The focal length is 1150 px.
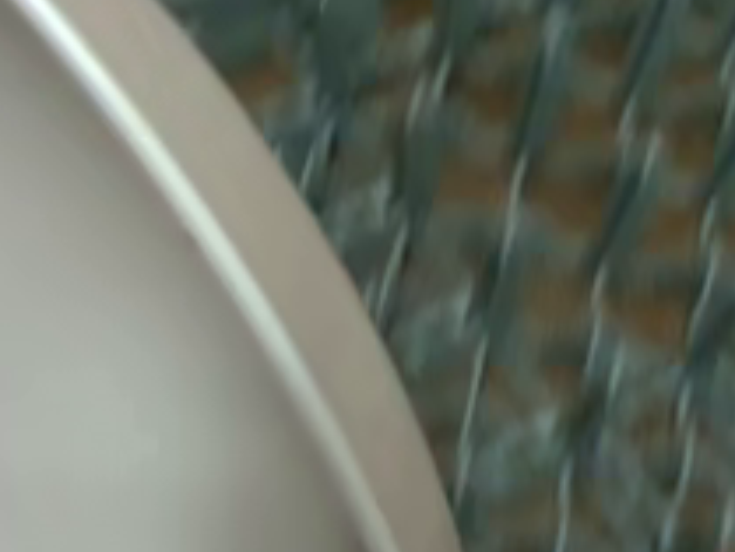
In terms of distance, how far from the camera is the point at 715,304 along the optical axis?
42.2cm

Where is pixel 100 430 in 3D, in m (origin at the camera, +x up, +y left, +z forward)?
(-0.015, 0.025, 0.112)

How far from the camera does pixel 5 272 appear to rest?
107 mm

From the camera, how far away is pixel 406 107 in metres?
0.459

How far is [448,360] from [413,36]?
14.1 cm

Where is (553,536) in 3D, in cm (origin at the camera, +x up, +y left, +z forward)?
(-8.9, -6.4, 38.3)

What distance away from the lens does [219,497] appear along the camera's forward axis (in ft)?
0.353

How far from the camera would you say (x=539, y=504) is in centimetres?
38.8

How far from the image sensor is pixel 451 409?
40.4 centimetres

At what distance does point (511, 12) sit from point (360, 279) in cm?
13.6

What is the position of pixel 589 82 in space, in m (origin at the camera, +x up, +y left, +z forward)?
(0.079, -0.092, 0.463)

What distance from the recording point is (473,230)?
0.439 metres

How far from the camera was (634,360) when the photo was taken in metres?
0.413

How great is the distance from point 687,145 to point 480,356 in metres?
0.126

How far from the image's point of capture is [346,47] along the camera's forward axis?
46.8cm

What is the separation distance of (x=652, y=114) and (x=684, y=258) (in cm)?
6.5
